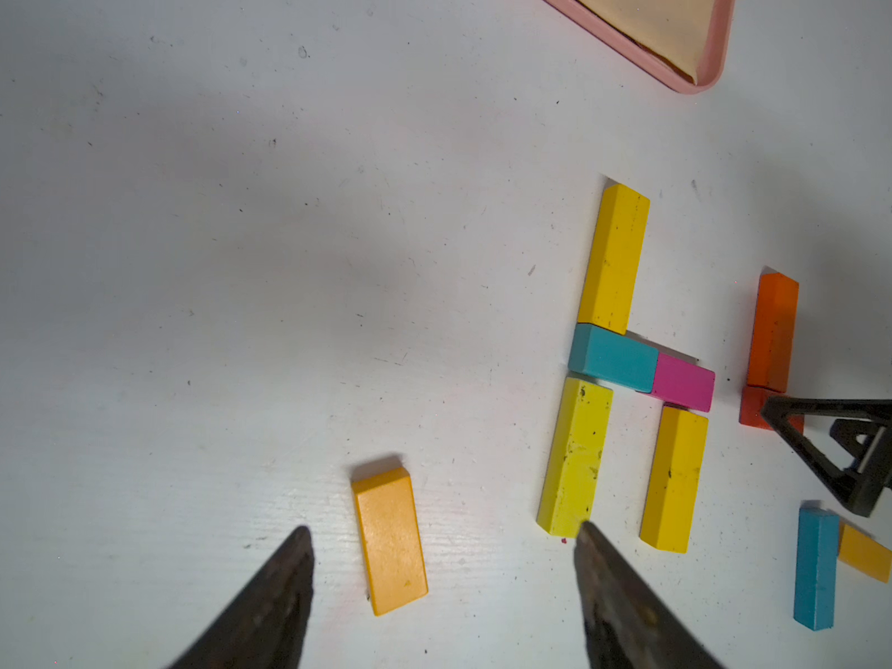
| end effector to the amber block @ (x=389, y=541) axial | 59 millimetres. |
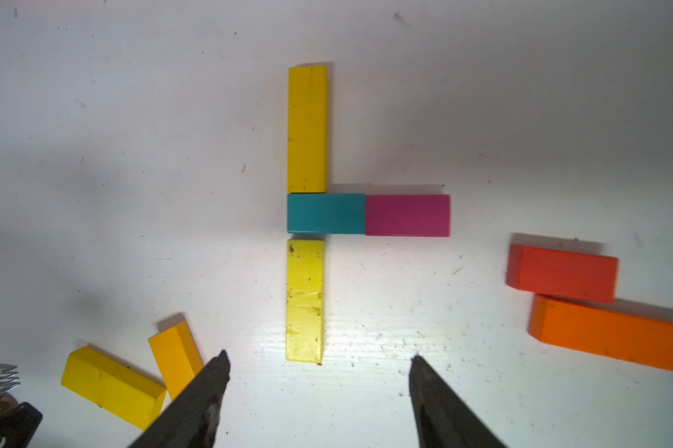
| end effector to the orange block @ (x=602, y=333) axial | 62 millimetres. |
